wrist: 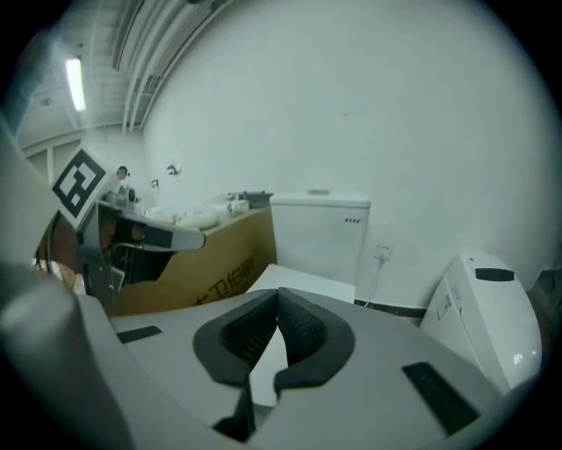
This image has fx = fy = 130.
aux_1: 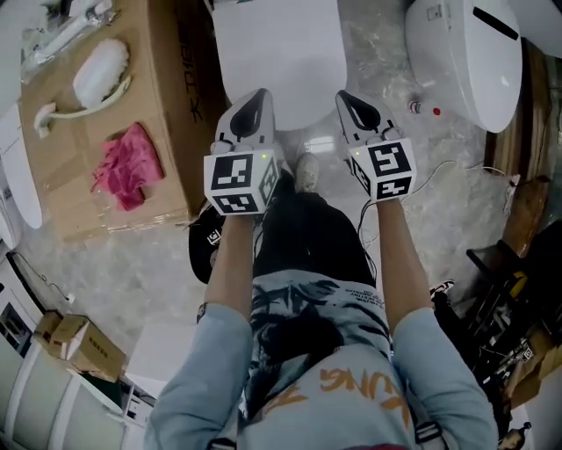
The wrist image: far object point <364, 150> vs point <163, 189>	point <163, 189>
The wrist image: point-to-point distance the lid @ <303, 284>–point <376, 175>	21 inches
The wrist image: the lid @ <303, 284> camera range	18 inches
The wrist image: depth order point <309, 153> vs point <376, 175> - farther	point <309, 153>
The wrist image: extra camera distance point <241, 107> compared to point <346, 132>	7 inches
